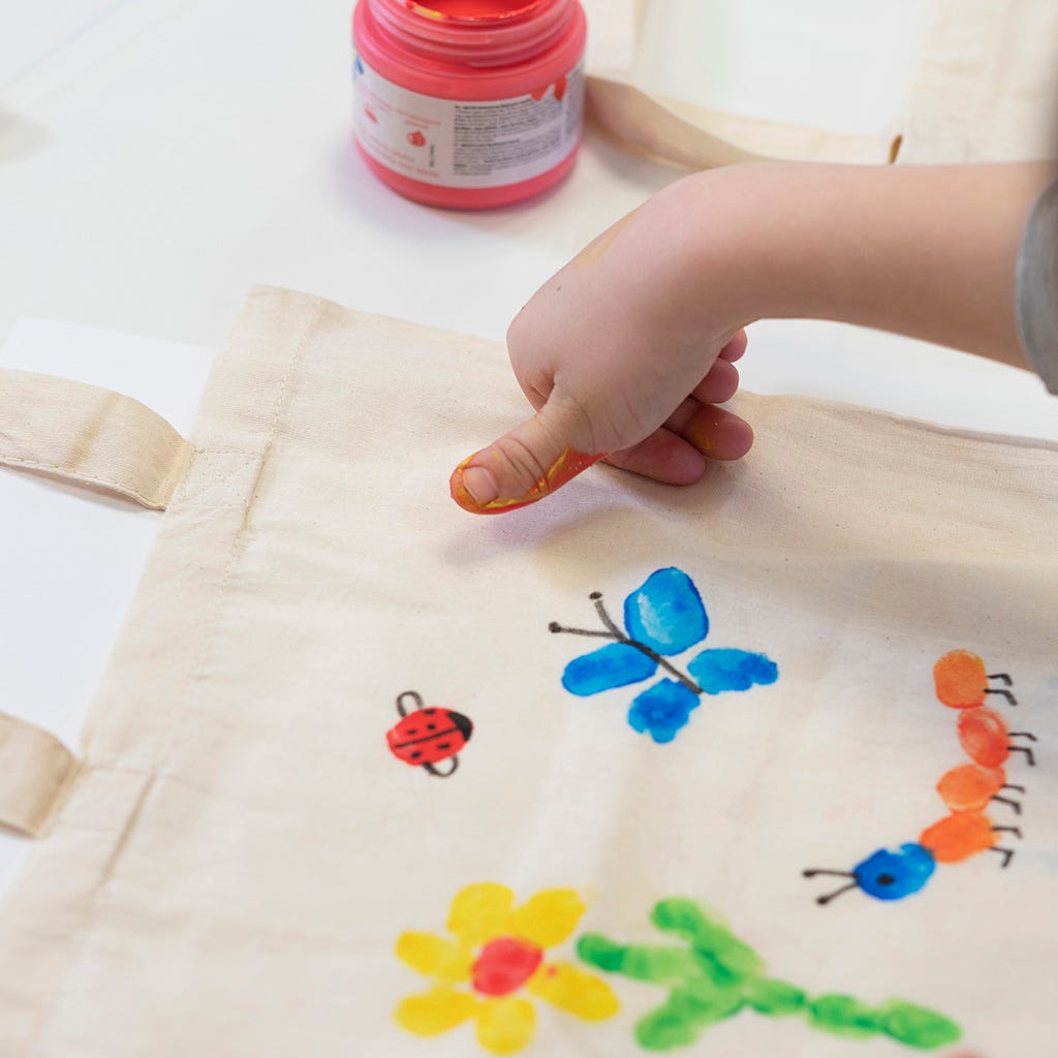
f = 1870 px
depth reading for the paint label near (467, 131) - 537 mm
